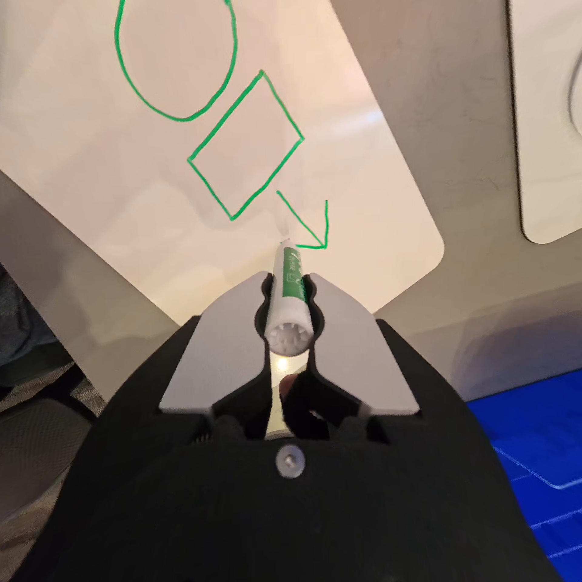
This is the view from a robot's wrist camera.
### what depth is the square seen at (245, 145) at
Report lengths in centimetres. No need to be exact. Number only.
17

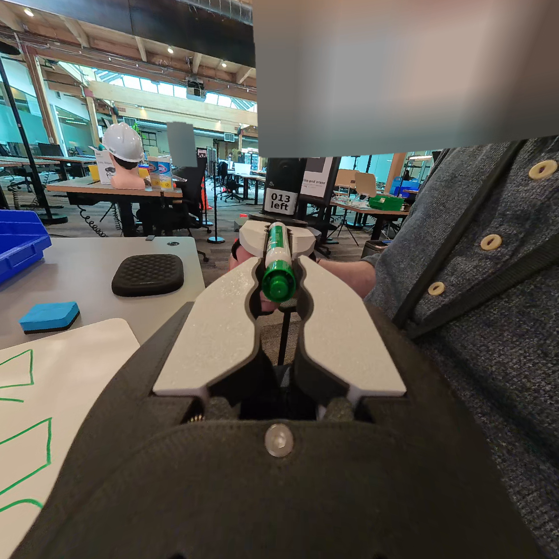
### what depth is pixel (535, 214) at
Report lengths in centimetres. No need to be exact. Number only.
14

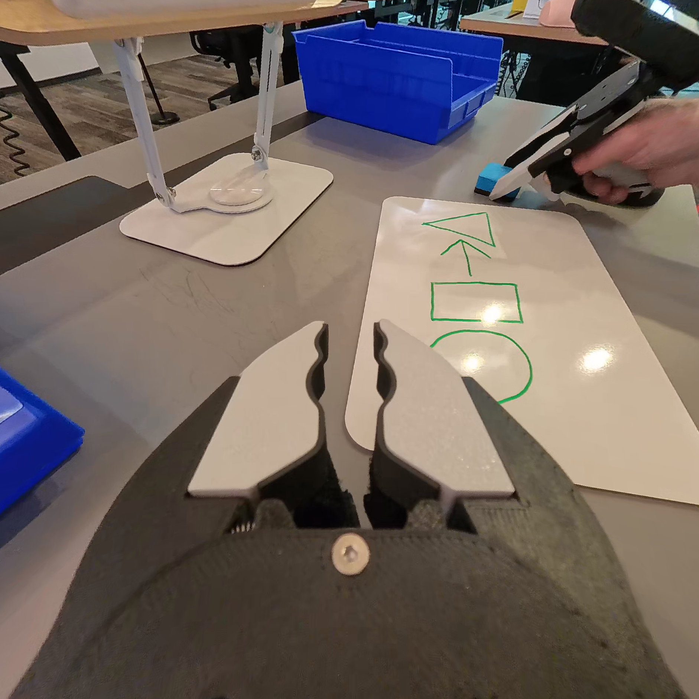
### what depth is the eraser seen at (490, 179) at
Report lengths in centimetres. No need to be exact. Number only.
37

